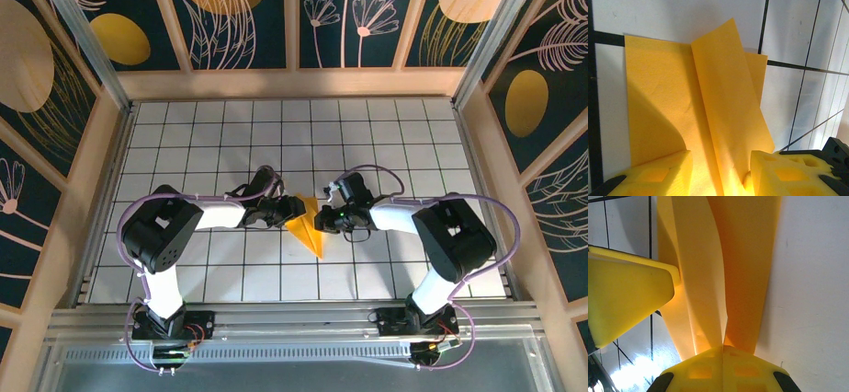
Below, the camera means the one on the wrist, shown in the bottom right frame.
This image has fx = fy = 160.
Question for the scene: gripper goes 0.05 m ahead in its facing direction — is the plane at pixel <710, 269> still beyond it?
No.
